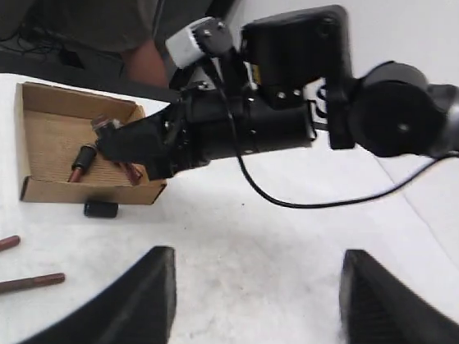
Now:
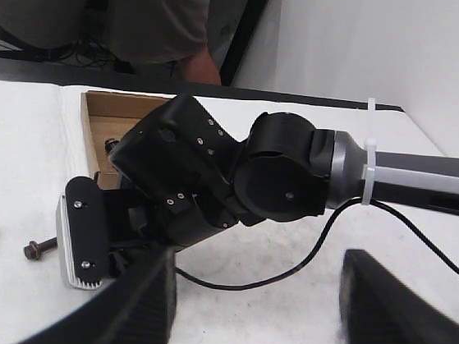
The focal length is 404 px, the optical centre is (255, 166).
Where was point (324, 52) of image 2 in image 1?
hidden
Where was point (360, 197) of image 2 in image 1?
moved
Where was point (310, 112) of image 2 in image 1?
hidden
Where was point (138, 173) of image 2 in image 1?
moved
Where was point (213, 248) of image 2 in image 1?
hidden
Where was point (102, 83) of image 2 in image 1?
[42, 74]
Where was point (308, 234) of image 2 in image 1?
[259, 255]
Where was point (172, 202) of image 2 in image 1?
moved
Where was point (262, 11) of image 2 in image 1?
[223, 16]
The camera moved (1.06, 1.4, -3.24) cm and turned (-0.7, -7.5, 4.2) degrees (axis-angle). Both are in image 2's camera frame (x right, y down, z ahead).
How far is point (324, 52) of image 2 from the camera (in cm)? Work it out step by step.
Same point in image 1: hidden, so can't triangulate
Depth by eye ~ 121.1 cm
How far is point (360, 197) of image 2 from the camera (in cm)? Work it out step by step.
Same point in image 1: it moved, so can't triangulate
Depth by eye ~ 31.1 cm
